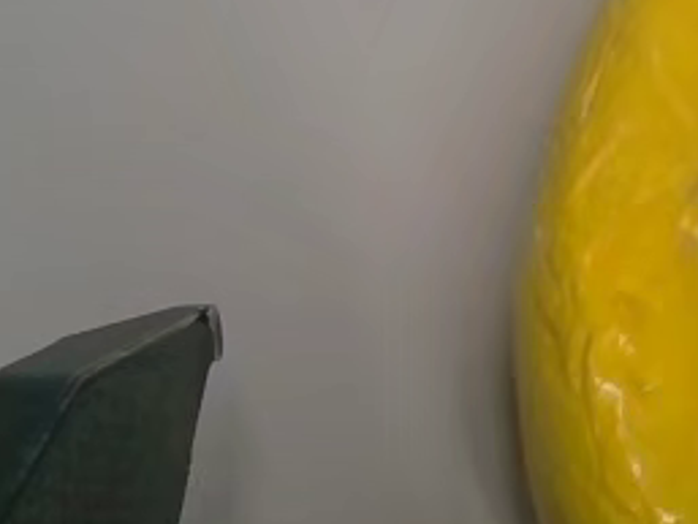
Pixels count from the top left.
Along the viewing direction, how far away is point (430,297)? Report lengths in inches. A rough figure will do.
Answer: The camera is 5 inches from point (430,297).
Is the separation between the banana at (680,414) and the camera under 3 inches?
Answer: no
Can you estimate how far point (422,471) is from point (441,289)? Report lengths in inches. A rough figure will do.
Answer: They're about 1 inch apart.
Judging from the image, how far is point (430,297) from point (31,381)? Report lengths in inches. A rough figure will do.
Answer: Roughly 3 inches.
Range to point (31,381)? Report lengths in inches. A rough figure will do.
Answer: Depth: 3 inches.
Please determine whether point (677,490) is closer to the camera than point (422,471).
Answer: yes
